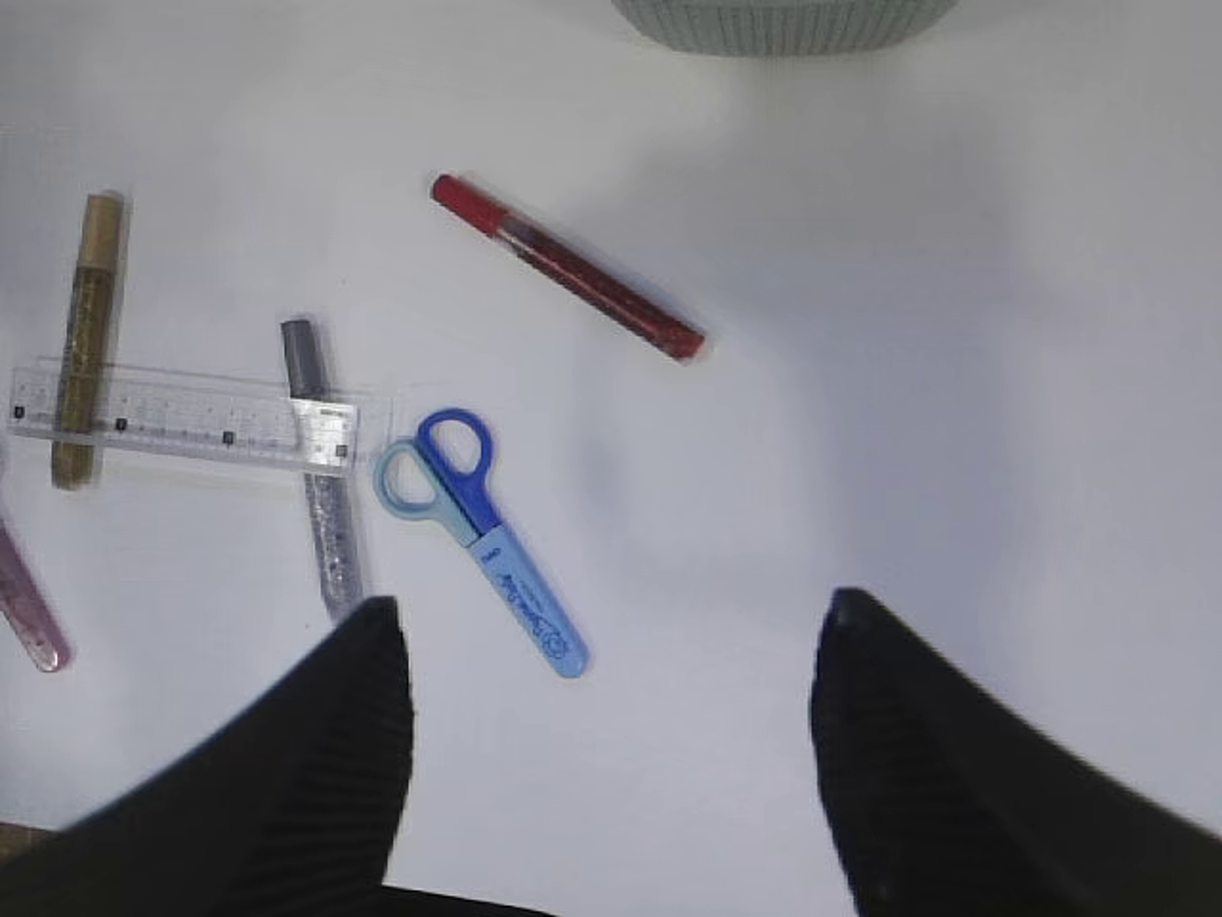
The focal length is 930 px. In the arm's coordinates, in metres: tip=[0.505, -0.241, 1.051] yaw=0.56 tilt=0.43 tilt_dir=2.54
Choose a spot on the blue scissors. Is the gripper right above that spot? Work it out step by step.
Blue scissors: at (480, 543)
Spot straight below the gripper: (710, 460)
Error right in the picture ≈ -0.095 m
Error up in the picture ≈ -0.035 m
Picture right, in the arm's axes = (cos(yaw), sin(yaw)) = (cos(0.56), sin(0.56)) = (0.847, 0.531)
Picture up, in the arm's axes = (-sin(yaw), cos(yaw)) = (-0.531, 0.847)
Move = error right × picture right + error up × picture up = -0.095 × (0.847, 0.531) + (-0.035) × (-0.531, 0.847) = (-0.062, -0.080) m
Target = tip + move = (0.505, -0.241) + (-0.062, -0.080) = (0.443, -0.321) m
Distance to move = √((-0.062)² + (-0.080)²) = 0.101 m
Lined up (within 0.02 m)? 0.101 ≥ 0.02, so no
